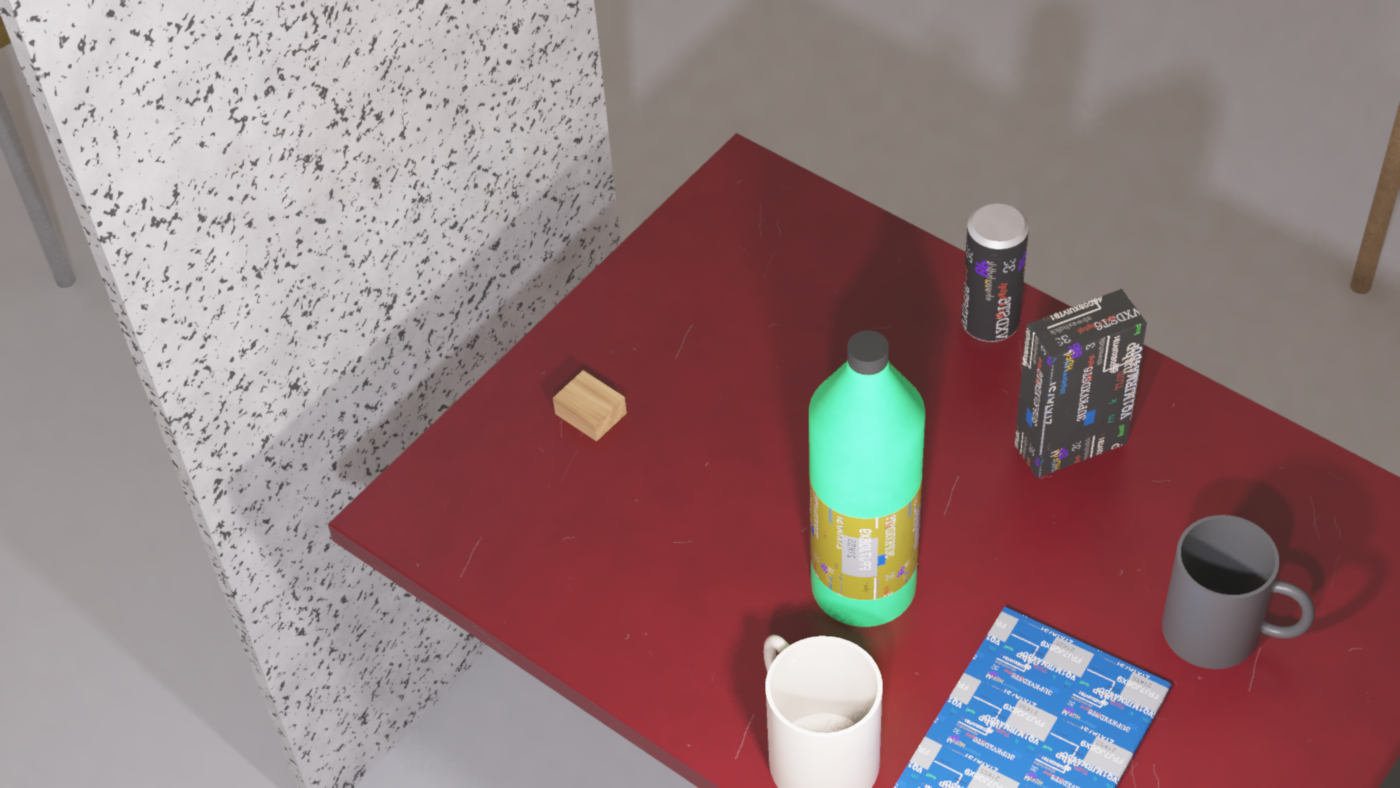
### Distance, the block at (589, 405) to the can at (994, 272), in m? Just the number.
0.37

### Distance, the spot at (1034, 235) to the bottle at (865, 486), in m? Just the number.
1.49

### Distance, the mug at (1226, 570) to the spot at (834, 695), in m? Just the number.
0.34

